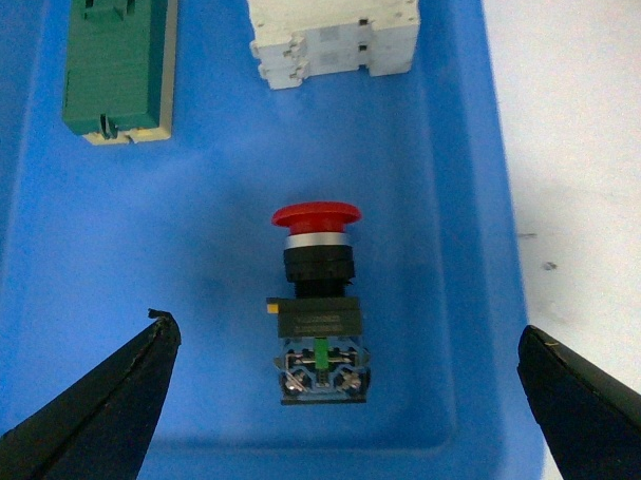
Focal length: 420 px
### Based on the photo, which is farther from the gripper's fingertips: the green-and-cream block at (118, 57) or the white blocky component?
the green-and-cream block

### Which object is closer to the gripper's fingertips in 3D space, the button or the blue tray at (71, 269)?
the button

